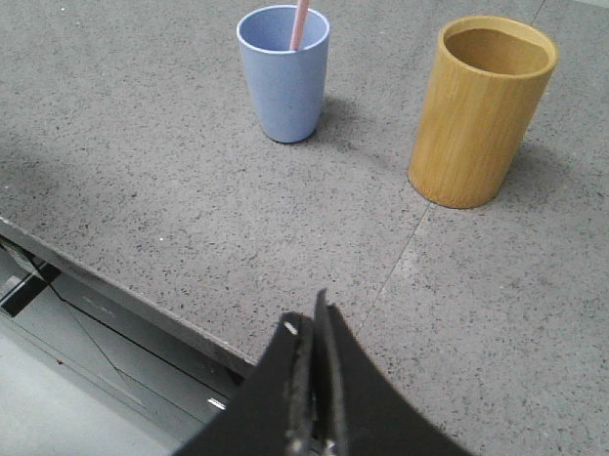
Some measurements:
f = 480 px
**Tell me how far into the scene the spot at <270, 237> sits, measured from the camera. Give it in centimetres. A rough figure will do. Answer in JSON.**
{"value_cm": 40}

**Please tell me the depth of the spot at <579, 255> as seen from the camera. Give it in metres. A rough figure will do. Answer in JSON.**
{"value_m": 0.38}

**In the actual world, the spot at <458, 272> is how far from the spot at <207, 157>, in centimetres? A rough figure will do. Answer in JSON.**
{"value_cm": 25}

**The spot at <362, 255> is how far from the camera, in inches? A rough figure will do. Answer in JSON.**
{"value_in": 15}

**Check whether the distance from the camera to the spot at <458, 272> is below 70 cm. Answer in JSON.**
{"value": true}

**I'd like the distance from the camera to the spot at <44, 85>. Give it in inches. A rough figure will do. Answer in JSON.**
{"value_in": 21}

